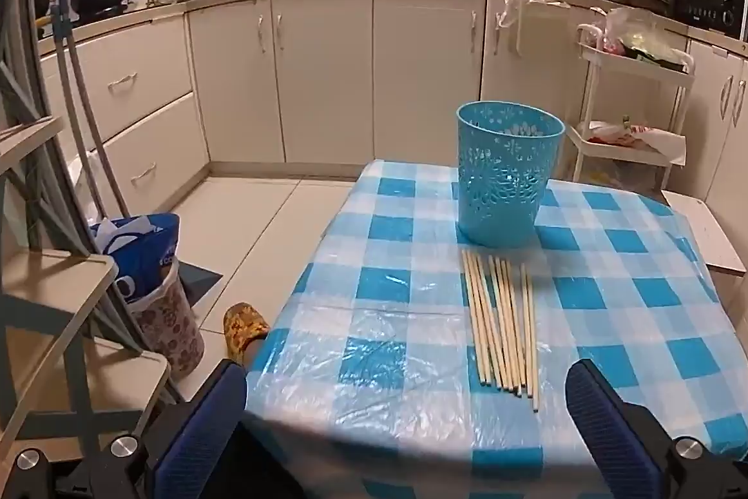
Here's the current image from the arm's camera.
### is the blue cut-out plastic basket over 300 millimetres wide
No

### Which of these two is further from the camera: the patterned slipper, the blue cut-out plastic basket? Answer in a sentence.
I'd go with the patterned slipper.

